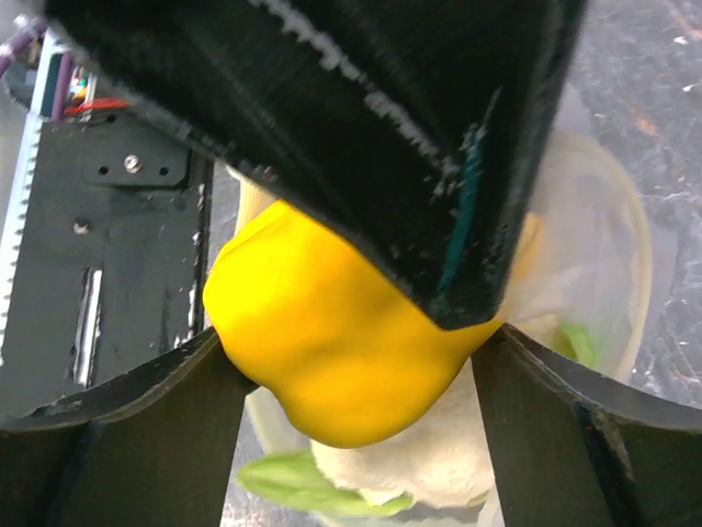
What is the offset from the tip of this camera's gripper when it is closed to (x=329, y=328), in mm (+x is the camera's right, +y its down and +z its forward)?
(-8, -3, -44)

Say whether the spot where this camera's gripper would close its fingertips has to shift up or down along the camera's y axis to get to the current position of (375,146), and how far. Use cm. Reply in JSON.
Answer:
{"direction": "up", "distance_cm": 3.3}

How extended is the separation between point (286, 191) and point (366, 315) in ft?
0.136

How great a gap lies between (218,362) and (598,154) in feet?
1.122

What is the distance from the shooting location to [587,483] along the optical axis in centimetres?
7.1

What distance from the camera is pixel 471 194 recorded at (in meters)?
0.066

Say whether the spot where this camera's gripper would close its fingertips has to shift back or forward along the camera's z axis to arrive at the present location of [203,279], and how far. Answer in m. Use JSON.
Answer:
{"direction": "forward", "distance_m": 0.167}

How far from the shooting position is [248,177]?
0.232ft

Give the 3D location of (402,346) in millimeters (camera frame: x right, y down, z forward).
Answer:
(12, 19, 108)

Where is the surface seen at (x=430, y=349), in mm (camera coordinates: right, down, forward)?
(19, 20, 110)

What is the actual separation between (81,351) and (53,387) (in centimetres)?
2.5

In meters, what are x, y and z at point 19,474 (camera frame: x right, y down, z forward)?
(-0.037, 0.023, 0.053)

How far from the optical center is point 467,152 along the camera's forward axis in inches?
2.44

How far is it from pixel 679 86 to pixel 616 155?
9.2 centimetres

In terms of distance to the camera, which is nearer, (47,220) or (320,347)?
(320,347)

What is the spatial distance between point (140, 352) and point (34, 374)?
0.063 m

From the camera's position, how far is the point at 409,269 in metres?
0.081

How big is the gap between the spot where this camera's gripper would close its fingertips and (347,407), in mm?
41

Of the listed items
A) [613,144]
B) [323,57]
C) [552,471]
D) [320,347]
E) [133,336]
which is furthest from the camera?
[613,144]

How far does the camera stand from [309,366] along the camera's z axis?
0.109 meters

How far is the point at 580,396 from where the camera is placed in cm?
7.9

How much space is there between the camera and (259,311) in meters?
0.103

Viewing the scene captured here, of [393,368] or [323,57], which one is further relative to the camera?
[393,368]

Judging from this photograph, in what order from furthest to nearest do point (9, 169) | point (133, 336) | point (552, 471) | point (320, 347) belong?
point (9, 169), point (133, 336), point (320, 347), point (552, 471)

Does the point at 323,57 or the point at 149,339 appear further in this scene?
the point at 149,339

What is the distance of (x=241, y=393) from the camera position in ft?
0.439

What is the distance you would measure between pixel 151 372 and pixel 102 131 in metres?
0.296
